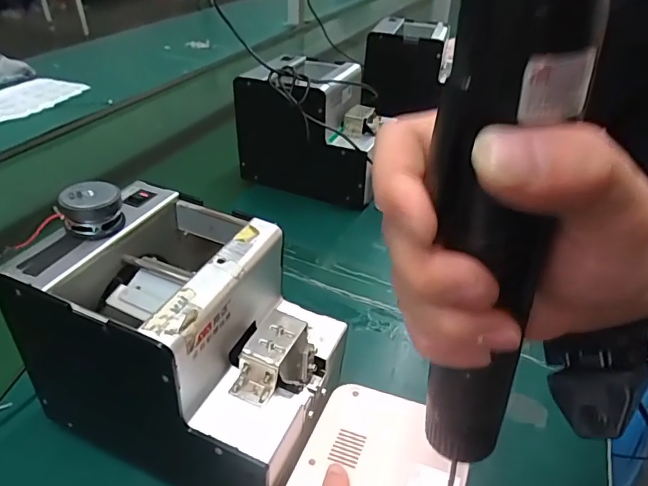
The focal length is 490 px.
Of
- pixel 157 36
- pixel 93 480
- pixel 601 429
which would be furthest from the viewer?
pixel 157 36

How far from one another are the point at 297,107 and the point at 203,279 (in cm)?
34.5

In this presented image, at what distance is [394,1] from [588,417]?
2.18 metres

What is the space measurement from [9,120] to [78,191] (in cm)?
71.0

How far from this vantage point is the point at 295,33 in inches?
60.08

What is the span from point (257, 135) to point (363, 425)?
0.42 metres

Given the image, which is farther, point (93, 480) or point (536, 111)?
point (93, 480)

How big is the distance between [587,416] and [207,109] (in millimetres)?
1025

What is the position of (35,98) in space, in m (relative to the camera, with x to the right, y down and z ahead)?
(-0.552, -0.275, 0.942)

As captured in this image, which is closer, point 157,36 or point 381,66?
point 381,66

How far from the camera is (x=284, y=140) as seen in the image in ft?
2.03

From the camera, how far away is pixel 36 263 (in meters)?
0.28

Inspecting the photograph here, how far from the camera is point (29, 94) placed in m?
0.95

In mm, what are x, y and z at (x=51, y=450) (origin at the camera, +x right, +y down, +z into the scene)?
(-190, 145, 337)

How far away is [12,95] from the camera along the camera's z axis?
93.1 centimetres

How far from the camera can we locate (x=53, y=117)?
35.26 inches

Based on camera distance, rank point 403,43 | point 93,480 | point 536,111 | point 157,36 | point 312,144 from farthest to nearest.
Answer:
point 157,36 > point 403,43 > point 312,144 > point 93,480 > point 536,111

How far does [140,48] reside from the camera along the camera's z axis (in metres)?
1.22

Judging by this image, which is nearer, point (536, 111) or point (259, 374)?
point (536, 111)

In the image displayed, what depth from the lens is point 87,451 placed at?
1.110 ft

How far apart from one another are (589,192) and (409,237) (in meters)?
0.05

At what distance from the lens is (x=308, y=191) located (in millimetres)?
654

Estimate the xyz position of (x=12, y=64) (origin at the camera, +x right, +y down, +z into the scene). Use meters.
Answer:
(-0.647, -0.371, 1.026)
